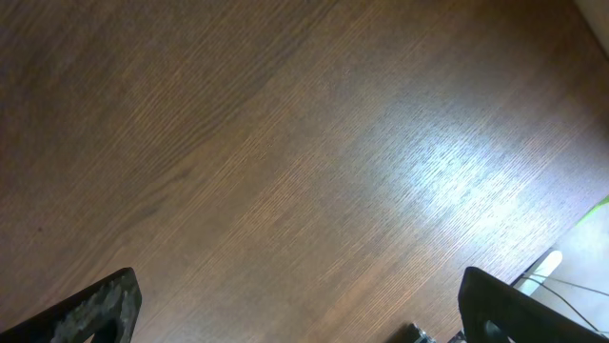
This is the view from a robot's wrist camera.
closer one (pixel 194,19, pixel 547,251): pixel 194,19
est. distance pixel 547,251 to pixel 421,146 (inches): 8.7
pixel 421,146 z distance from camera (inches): 12.6
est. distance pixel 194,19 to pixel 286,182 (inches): 6.7
